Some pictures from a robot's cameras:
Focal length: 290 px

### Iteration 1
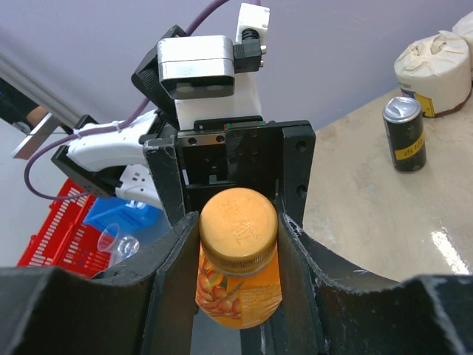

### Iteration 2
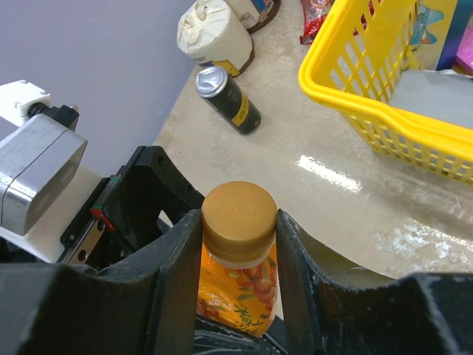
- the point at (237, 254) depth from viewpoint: 6 in
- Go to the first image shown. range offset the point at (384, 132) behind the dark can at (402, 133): 6 in
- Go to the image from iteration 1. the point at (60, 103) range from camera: 28 in
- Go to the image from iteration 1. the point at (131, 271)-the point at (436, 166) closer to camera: the point at (131, 271)
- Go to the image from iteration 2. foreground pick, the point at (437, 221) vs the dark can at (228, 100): the point at (437, 221)
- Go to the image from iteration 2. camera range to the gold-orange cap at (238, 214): 6 in
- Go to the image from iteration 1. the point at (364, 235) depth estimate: 21 in
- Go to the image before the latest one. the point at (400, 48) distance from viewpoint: 25 in
